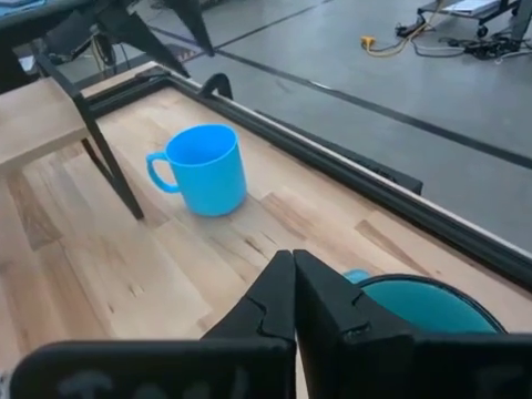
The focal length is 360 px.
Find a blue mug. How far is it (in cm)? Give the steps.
Pixel: (202, 151)
Edges: (187, 128), (204, 216)
Apparent size = sqrt((204 - 187)**2 + (216 - 128)**2) = 90 px
Physical size ~ 11.1 cm
Depth = focal length * physical size / apparent size = 360 * 11.1 / 90 = 44.4 cm
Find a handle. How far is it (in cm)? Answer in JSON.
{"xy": [167, 187], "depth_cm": 47.3}
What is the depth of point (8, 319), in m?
0.39
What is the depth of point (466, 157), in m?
1.72
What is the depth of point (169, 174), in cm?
54.0
